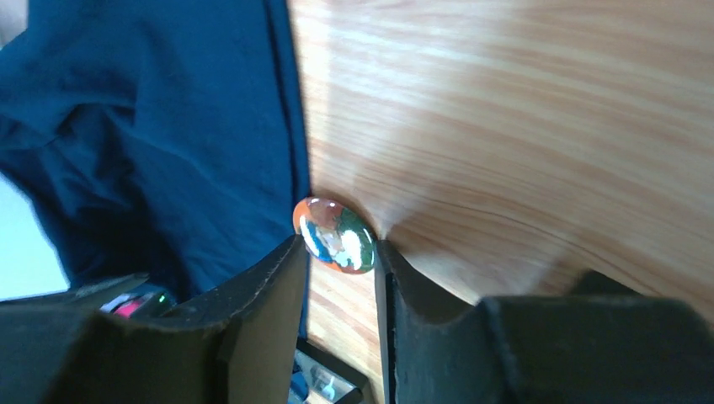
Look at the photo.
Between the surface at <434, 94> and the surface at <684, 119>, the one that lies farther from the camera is the surface at <434, 94>.
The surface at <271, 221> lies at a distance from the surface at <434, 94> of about one hundred twenty-six millimetres.
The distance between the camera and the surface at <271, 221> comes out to one hundred ninety-six millimetres.
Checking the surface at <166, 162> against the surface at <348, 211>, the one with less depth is the surface at <348, 211>.
